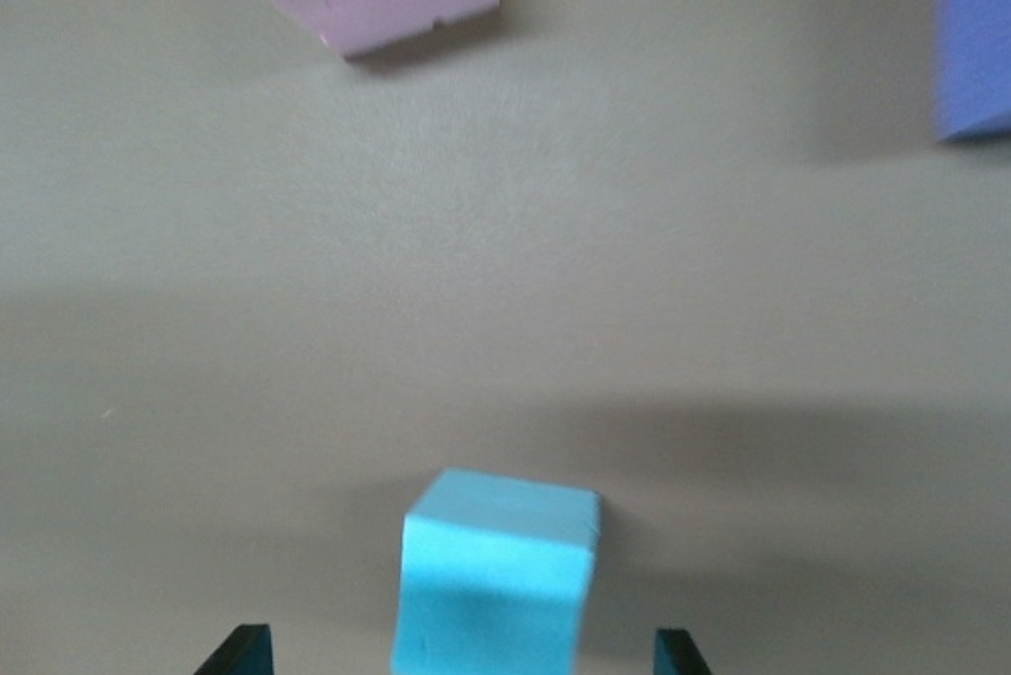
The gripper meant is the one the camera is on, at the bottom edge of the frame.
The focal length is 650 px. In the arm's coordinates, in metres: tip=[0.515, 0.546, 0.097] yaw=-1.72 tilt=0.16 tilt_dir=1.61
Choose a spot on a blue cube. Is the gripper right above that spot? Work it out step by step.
Blue cube: pixel (498, 547)
Spot straight below the gripper: (500, 572)
Error right in the image ≈ -0.001 m
Error up in the image ≈ 0.008 m
Image right, in the arm's axes = (cos(yaw), sin(yaw)) = (cos(-1.72), sin(-1.72)) = (-0.149, -0.989)
Image up, in the arm's axes = (-sin(yaw), cos(yaw)) = (0.989, -0.149)
Move = error right · image right + error up · image up = -0.001 · (-0.149, -0.989) + 0.008 · (0.989, -0.149) = (0.008, 0.000) m
Goal = tip + move = (0.515, 0.546) + (0.008, 0.000) = (0.523, 0.546) m
Length of the move = √(0.008² + 0.000²) = 0.008 m
Lined up (within 0.02 m)? 0.008 < 0.02, so yes
